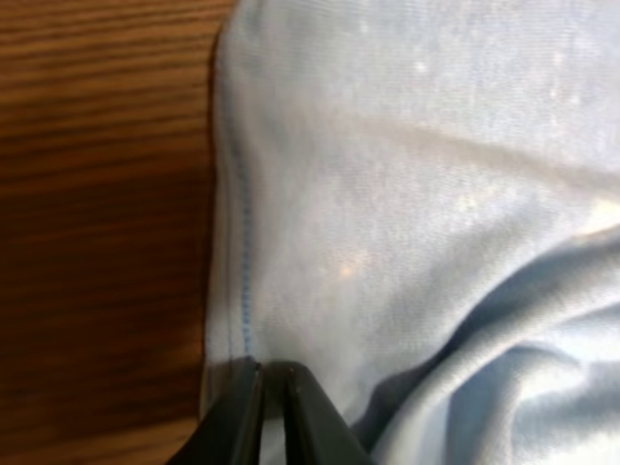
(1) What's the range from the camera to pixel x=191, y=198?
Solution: 9.2 centimeters
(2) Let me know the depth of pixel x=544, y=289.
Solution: 10.3 centimeters
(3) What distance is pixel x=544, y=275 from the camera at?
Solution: 10.4 centimeters
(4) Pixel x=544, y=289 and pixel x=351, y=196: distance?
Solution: 5.2 centimeters
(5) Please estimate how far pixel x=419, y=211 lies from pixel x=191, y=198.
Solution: 5.1 centimeters
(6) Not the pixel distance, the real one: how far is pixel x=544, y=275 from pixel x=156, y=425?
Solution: 9.8 centimeters
